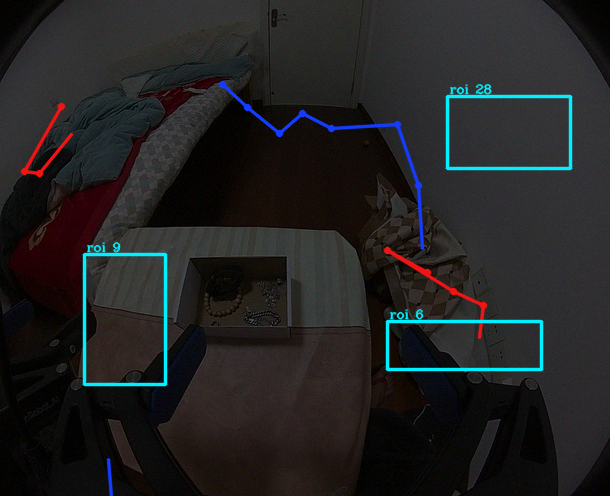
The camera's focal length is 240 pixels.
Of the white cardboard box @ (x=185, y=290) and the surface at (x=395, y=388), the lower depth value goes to the white cardboard box @ (x=185, y=290).
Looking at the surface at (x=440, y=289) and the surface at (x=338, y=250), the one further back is the surface at (x=440, y=289).
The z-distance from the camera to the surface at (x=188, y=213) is 113 cm.
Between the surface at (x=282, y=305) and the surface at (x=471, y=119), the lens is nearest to the surface at (x=282, y=305).
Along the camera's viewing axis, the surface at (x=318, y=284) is 44 cm out.
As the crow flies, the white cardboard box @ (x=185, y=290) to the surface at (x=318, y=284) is 24 cm.
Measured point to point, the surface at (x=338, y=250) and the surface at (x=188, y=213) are 98 cm apart.
